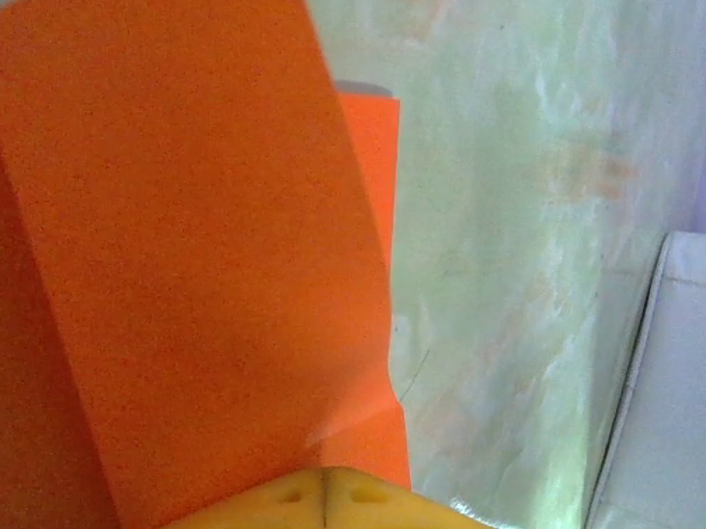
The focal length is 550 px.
Looking at this photo, is the spot at pixel x=218, y=514 or the spot at pixel x=403, y=9 farther from where the picture was taken?
Answer: the spot at pixel x=403, y=9
Say how far the spot at pixel x=228, y=258 is from the spot at pixel x=275, y=215. Give it in cm.
Answer: 1.0 cm
In this picture, how far from the camera is the spot at pixel x=35, y=174, in cm?
Answer: 5.5 cm
